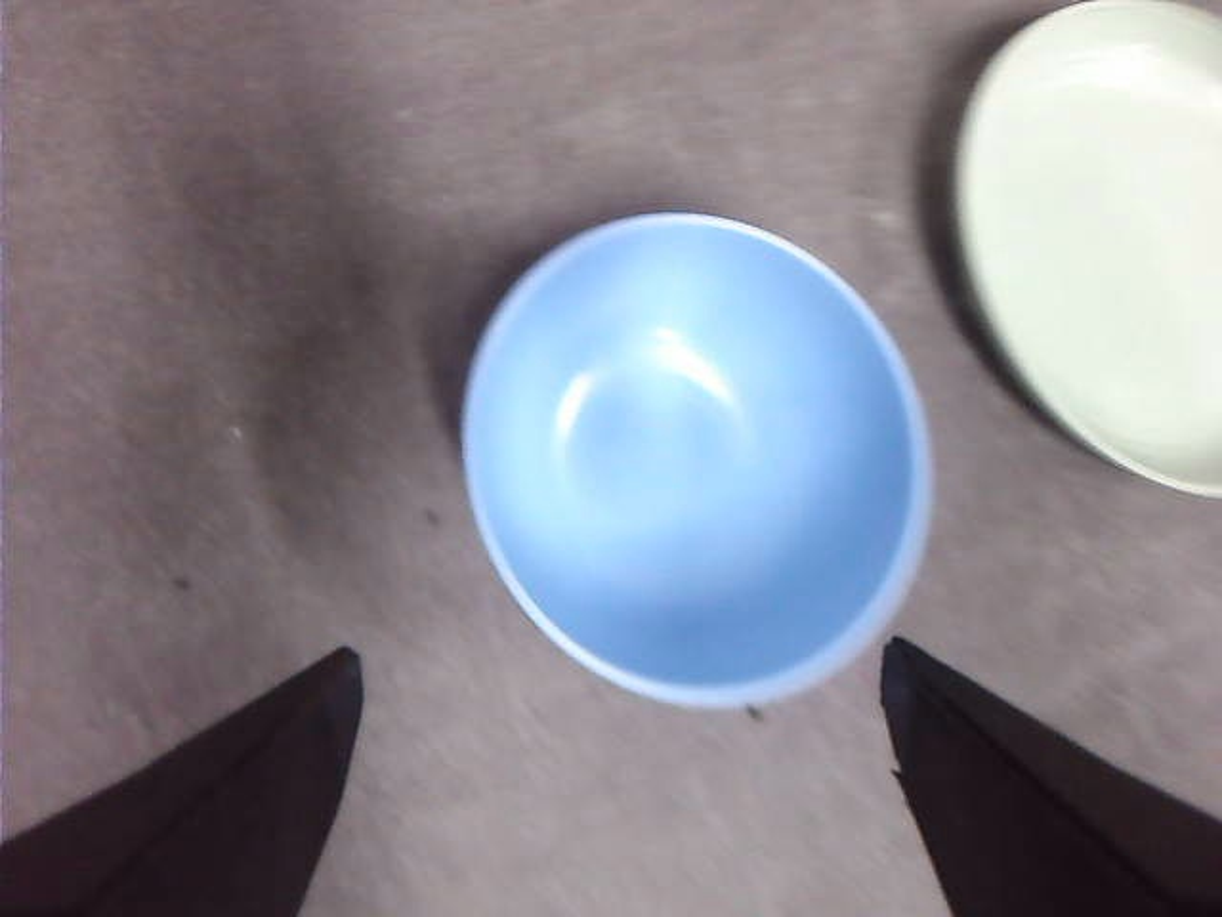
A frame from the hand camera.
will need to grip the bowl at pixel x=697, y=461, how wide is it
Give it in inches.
around 5.4 in
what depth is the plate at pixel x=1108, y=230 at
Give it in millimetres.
around 353 mm
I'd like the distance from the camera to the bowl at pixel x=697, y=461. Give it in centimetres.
around 29.4 cm
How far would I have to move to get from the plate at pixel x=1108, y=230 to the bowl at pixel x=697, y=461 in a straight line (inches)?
around 8.0 in
